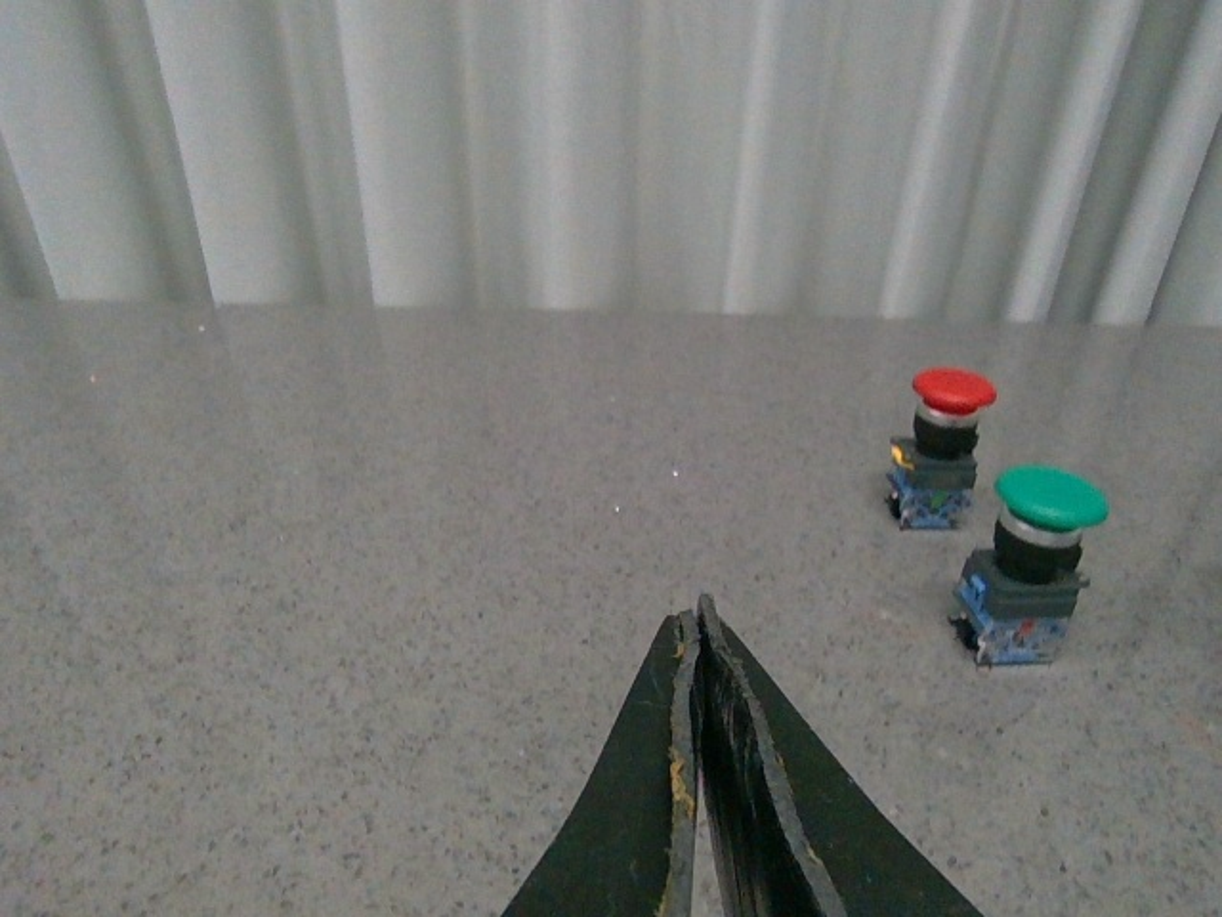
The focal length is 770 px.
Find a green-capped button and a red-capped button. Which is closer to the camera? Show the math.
Green-capped button: at (1051, 497), depth ≈ 27.6 cm
Red-capped button: at (951, 390), depth ≈ 35.5 cm
Compare the depths: 27.6 < 35.5
Answer: green-capped button
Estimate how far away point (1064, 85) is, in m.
0.594
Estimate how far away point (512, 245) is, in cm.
67.3
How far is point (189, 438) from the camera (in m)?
0.467
